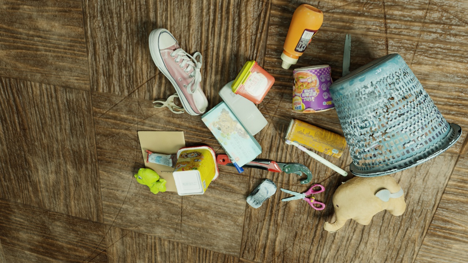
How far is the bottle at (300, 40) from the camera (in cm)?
76.8
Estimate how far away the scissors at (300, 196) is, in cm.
95.1
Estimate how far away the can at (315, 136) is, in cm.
85.1
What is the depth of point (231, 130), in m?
0.87
